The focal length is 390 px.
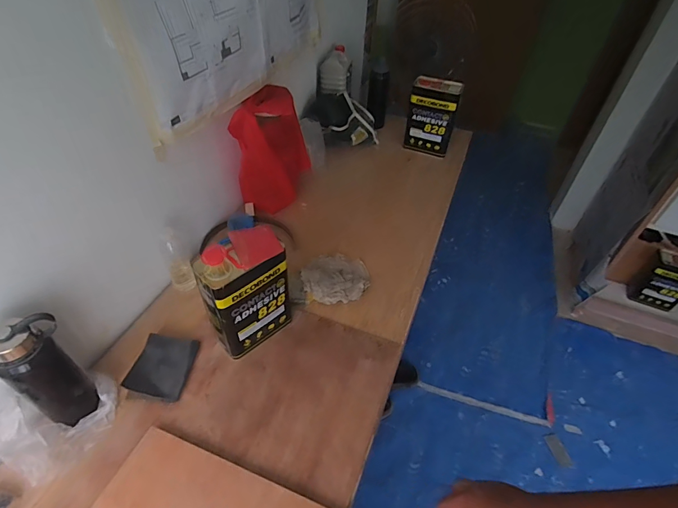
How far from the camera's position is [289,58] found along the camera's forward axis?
1.164m

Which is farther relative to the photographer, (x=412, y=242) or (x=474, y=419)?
(x=474, y=419)

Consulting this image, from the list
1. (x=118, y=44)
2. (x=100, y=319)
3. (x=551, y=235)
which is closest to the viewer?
(x=118, y=44)

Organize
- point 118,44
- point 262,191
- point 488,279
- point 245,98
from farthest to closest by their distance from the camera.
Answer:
point 488,279
point 262,191
point 245,98
point 118,44

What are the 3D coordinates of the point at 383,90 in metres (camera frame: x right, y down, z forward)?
(0.174, -0.634, 1.525)

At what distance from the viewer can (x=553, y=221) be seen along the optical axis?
2147mm

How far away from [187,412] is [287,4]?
1030mm

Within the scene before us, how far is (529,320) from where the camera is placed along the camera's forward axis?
1.628 metres

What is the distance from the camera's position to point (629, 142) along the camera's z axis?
1.611 metres

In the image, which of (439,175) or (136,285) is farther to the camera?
(439,175)

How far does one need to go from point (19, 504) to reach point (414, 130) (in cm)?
143.5

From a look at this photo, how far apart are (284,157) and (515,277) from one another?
3.932 ft

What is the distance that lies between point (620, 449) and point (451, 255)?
990mm

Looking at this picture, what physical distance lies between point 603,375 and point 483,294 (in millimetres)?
531

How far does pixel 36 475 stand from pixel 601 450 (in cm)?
156.2

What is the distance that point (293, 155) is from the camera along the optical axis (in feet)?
3.861

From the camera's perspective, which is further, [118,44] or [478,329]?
[478,329]

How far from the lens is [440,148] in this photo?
144.2cm

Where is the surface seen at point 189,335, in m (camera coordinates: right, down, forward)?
(-0.345, 0.189, 0.907)

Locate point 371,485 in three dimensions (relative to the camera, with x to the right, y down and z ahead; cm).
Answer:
(10.0, 71.8, 121.6)

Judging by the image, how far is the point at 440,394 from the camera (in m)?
1.451

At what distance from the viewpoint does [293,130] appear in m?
1.137

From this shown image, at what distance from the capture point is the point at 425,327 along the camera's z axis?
1612 mm
